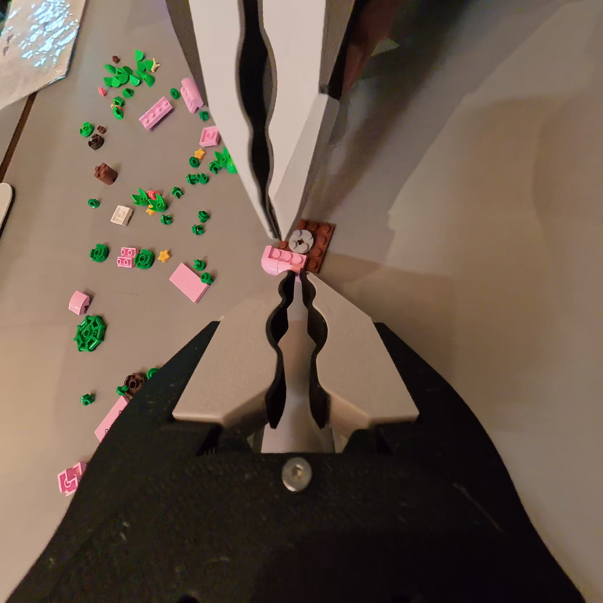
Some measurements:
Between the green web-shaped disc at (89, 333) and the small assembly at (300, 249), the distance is 18.0 cm.
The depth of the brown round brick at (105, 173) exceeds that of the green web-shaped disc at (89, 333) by 3.4 cm.
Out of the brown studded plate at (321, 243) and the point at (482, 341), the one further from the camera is the brown studded plate at (321, 243).
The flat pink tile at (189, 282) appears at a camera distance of 18.3 cm.
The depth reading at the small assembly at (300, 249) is 15.8 cm.
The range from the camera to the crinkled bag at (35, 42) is 37.8 cm.
